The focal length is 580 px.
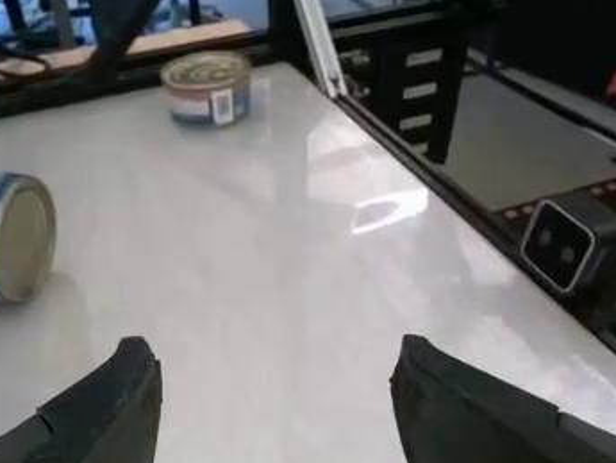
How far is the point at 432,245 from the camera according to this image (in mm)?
411

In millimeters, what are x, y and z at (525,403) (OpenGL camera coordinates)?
(29, -23, -81)

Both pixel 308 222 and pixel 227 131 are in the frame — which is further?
pixel 227 131

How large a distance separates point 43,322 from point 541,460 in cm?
33.9

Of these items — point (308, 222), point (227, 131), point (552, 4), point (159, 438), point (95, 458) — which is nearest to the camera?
point (95, 458)

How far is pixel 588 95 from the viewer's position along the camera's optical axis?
2425mm

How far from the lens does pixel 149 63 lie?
2.138 feet

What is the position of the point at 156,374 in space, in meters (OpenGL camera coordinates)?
(-0.025, -0.024, -0.093)

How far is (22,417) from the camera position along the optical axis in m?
0.286

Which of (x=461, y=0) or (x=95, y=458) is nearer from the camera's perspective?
(x=95, y=458)

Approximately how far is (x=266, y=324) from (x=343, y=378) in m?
0.059

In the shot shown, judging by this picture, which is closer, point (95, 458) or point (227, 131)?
point (95, 458)

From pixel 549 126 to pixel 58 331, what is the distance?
2347mm

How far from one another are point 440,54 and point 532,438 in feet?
2.429

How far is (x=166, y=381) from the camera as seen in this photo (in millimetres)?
309

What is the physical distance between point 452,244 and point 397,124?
1.337 ft

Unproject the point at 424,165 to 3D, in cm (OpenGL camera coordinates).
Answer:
(9.2, 5.3, -49.5)

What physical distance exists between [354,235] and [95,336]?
0.627 ft

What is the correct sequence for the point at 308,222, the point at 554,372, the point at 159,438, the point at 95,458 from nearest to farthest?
1. the point at 95,458
2. the point at 159,438
3. the point at 554,372
4. the point at 308,222

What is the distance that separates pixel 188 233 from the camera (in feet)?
1.380

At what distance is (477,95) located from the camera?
261.1cm

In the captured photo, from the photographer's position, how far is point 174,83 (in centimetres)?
53.6

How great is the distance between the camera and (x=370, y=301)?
0.365 meters
